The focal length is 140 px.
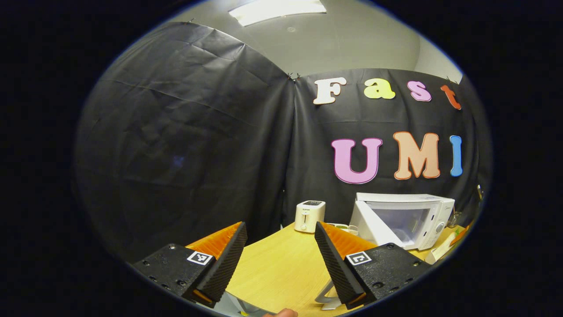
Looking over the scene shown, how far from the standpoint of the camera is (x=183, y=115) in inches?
17.00

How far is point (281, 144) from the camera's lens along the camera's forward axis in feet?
2.965

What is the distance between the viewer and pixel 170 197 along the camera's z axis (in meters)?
0.389

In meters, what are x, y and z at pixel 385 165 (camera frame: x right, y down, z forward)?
(0.576, 0.025, 0.620)

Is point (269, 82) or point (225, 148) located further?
point (269, 82)

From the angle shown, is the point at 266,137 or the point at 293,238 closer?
the point at 293,238

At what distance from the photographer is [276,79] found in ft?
3.003

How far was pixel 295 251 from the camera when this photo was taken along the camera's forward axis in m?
0.417

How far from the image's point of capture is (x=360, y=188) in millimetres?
696

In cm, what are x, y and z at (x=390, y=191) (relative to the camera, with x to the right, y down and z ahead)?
(60.2, 18.6, 57.9)

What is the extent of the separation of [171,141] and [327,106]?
97.7 cm

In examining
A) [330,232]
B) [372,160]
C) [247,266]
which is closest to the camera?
[330,232]

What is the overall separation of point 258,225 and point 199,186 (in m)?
0.434

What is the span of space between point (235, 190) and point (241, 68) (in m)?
0.778

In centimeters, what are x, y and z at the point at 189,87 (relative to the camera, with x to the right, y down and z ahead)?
(-39.5, -36.1, 43.3)

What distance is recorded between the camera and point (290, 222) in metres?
0.865

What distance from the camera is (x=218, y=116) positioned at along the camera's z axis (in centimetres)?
56.0

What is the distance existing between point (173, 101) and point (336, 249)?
0.664m

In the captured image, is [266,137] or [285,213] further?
[285,213]

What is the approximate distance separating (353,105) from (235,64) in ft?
2.637

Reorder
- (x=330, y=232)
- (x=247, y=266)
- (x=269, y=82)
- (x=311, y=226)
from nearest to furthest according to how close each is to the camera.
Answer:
(x=330, y=232), (x=247, y=266), (x=311, y=226), (x=269, y=82)

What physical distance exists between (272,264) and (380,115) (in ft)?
3.297

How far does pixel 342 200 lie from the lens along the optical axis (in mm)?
748
